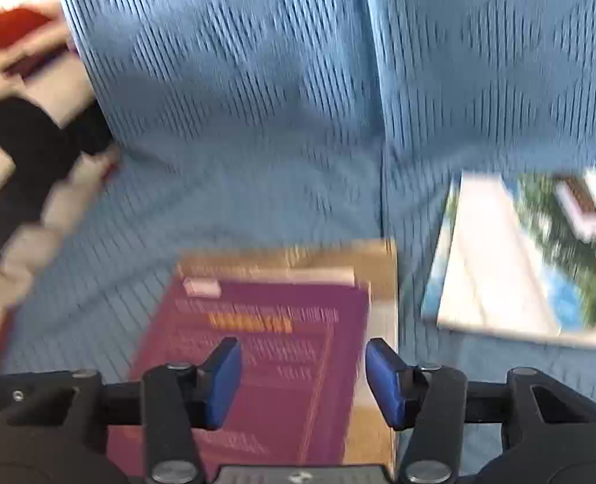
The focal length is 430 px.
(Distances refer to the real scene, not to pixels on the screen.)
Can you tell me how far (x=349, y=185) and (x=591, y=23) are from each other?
0.299m

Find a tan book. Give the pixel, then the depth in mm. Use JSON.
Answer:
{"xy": [378, 292], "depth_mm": 312}

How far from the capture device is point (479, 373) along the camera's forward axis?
0.261 metres

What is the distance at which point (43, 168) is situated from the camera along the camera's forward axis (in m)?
0.438

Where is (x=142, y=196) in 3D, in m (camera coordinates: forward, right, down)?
(0.490, -0.185, -0.055)

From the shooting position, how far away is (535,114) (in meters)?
0.397

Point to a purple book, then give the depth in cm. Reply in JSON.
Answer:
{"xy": [261, 351], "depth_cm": 27.5}

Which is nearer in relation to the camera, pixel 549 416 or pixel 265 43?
pixel 549 416

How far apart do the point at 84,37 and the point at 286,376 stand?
1.374ft

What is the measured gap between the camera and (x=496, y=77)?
1.234 ft

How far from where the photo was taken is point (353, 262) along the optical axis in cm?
32.4

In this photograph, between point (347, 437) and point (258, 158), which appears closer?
point (347, 437)

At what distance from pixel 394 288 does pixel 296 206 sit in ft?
0.516

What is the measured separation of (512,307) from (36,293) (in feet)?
1.649

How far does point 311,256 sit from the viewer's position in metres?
0.335

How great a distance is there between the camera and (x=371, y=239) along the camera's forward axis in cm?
38.5

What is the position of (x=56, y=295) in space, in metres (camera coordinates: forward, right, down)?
(0.441, -0.278, 0.060)

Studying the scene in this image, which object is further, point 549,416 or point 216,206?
point 216,206

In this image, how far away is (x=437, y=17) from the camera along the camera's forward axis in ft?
1.116
